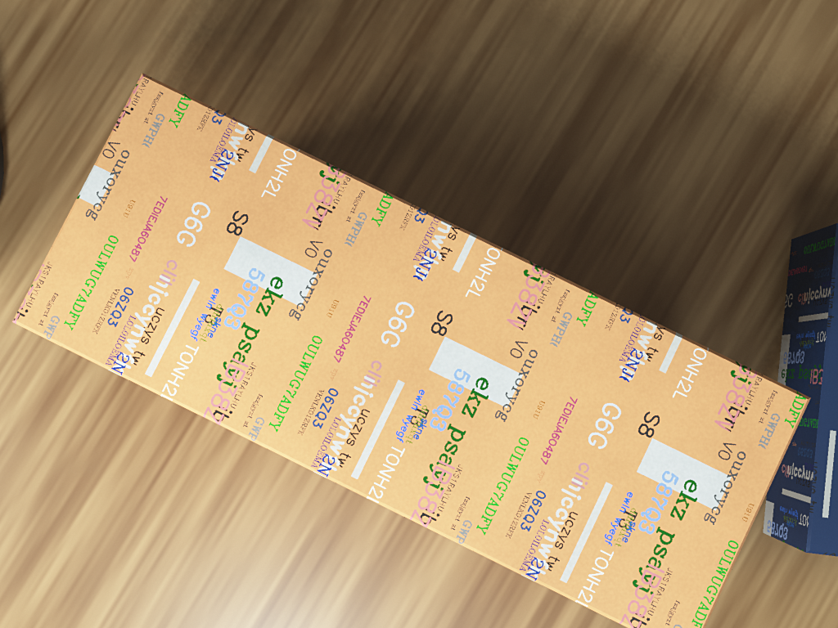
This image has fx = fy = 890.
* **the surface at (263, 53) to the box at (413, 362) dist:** 6.1 inches.
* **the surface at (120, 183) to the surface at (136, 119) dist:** 0.6 inches.
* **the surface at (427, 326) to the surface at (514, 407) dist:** 1.1 inches.
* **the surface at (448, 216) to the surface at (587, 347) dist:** 4.4 inches.
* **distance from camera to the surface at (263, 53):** 12.3 inches.
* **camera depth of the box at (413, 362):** 8.2 inches.
